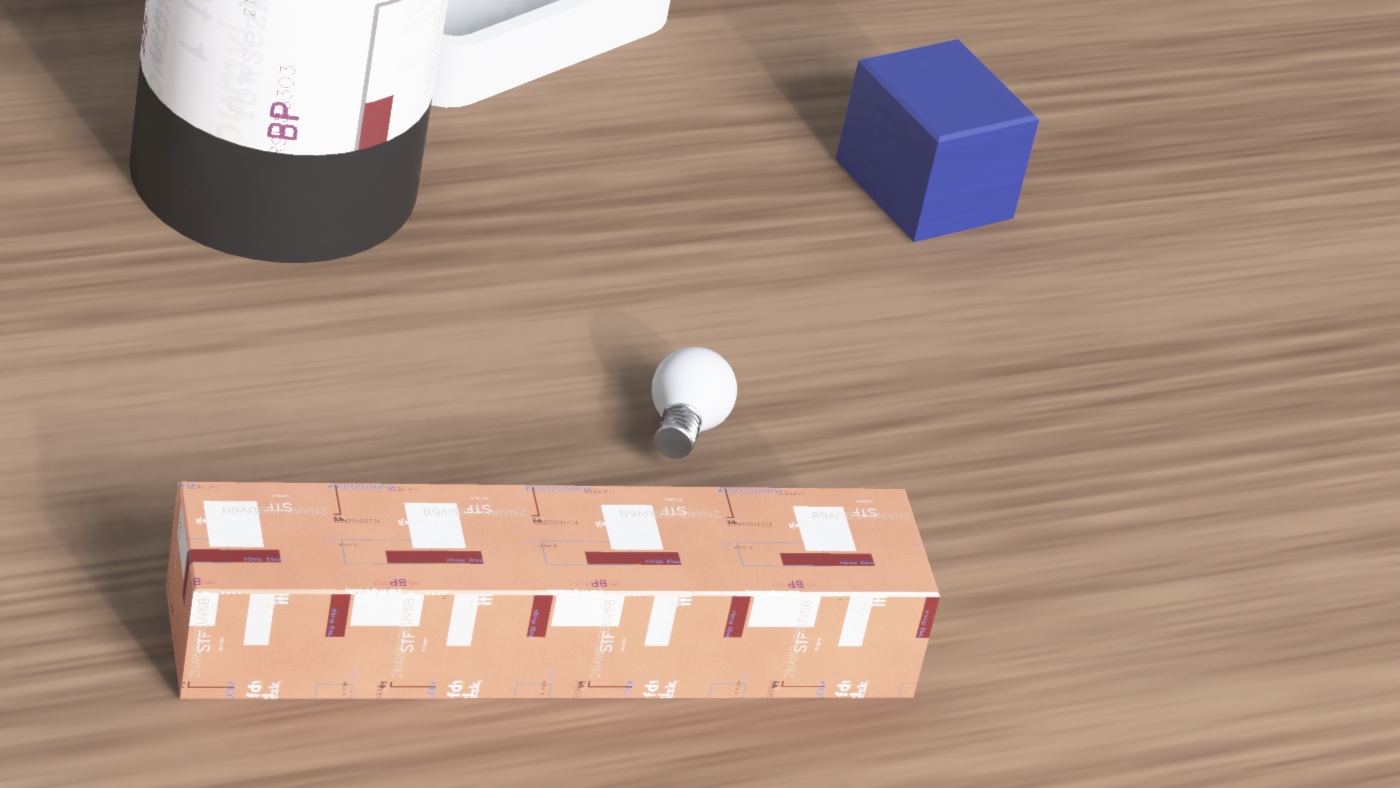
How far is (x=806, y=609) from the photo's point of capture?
1.158m

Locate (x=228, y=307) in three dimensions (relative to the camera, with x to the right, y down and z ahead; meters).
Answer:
(-0.138, -0.025, 1.272)

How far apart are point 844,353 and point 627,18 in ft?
0.541

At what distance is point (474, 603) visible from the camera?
1135 mm

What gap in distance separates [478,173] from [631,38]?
0.318 feet

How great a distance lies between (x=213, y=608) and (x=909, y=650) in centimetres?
19.1

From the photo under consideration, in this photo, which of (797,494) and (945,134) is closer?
(797,494)

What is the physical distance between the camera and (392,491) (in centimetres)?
115.9

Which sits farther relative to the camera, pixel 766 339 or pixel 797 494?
pixel 766 339

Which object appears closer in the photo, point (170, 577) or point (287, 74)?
point (170, 577)

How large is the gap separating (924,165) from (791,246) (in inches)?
1.89

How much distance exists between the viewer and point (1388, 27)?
150.2 cm

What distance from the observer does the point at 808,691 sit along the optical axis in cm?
117.8

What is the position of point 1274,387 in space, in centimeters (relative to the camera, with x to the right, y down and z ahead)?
(17.5, -0.2, 132.7)

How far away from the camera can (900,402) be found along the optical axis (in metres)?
1.290

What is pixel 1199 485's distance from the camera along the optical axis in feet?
4.209

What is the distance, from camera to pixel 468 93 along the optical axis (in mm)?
1370
